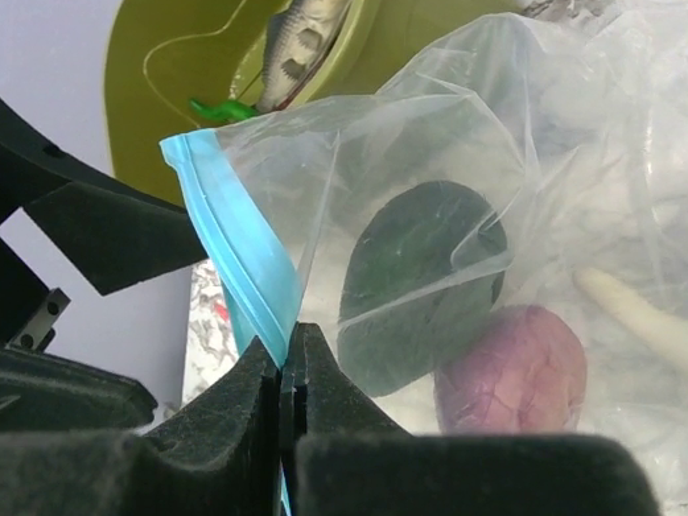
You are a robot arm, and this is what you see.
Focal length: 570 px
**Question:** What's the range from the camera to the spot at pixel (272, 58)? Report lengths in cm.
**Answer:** 53.2 cm

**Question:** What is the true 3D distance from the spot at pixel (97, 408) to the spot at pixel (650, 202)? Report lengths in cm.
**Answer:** 29.3 cm

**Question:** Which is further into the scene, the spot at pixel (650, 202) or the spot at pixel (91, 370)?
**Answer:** The spot at pixel (650, 202)

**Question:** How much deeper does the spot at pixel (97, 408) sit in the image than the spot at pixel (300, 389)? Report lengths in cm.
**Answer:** 5.6 cm

